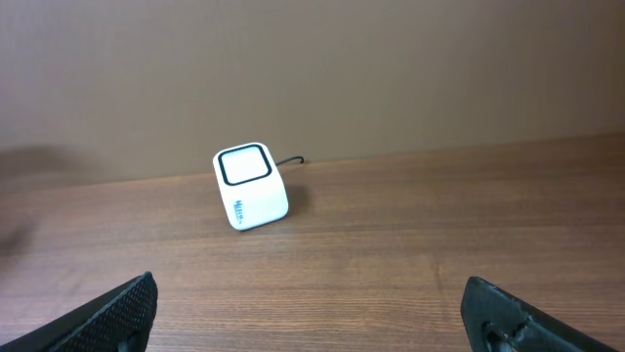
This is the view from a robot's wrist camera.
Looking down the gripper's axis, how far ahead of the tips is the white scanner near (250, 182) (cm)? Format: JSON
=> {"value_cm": 33.9}
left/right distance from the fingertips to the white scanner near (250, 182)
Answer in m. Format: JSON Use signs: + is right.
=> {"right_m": -0.087}
